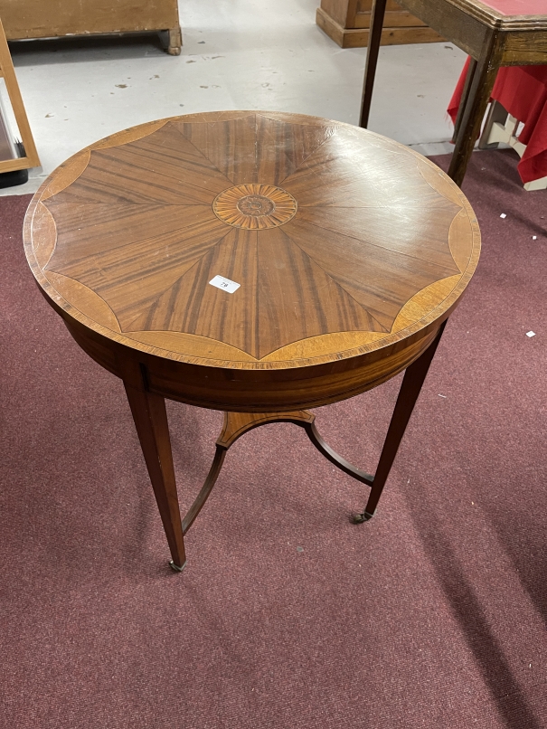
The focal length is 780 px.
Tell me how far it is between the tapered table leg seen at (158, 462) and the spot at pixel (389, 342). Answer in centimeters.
~66.2 cm

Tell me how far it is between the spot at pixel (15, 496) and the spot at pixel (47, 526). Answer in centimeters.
~16.7 cm

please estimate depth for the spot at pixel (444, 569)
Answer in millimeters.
About 2396 mm from the camera.

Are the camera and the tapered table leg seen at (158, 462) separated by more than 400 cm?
nope

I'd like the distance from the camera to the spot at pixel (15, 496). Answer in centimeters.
The spot at pixel (15, 496) sits about 252.7 cm away.

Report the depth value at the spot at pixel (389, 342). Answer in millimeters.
1635 mm or so.

